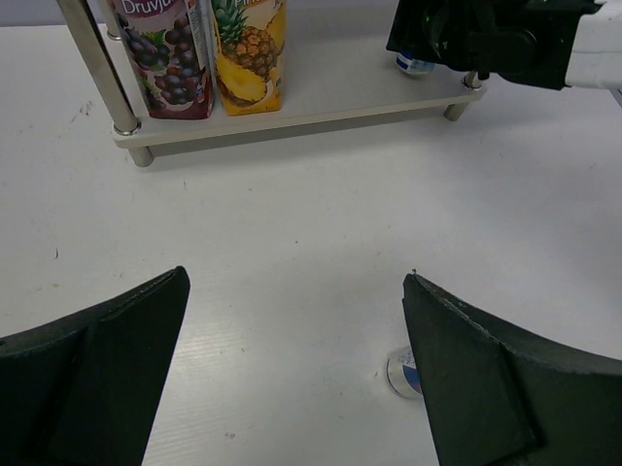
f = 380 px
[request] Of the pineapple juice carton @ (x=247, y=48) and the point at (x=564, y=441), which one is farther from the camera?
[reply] The pineapple juice carton @ (x=247, y=48).
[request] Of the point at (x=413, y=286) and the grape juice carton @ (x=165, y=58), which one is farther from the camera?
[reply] The grape juice carton @ (x=165, y=58).
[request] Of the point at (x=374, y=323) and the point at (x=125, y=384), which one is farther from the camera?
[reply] The point at (x=374, y=323).
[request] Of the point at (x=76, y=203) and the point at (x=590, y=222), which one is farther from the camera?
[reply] The point at (x=590, y=222).
